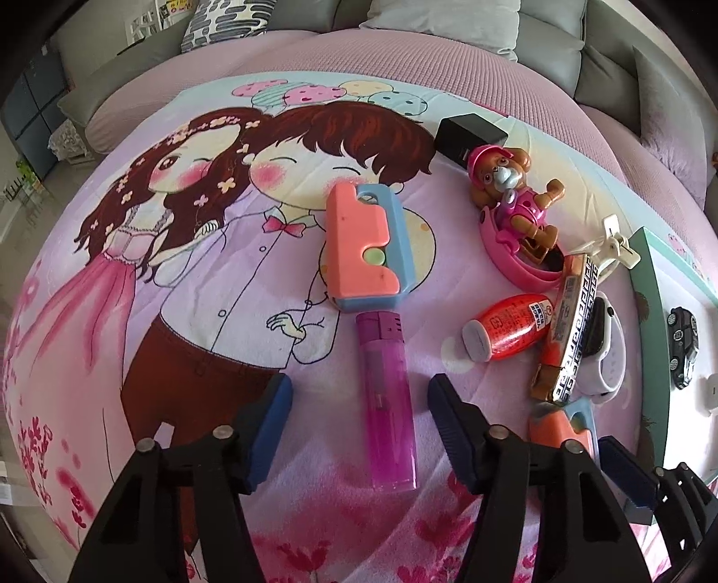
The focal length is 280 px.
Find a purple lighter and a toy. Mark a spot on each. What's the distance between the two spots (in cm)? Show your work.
Purple lighter: at (390, 415), depth ≈ 10.7 cm
Toy: at (370, 260), depth ≈ 12.5 cm
Gap in the image plane ≈ 6.7 cm
Depth gap = 12.5 − 10.7 = 1.8 cm
Distance = √(gap in the image plane² + depth gap²) = √(6.7² + 1.8²) = 6.9 cm
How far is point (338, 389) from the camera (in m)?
0.118
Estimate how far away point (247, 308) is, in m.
0.131
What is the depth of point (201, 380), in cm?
11.5
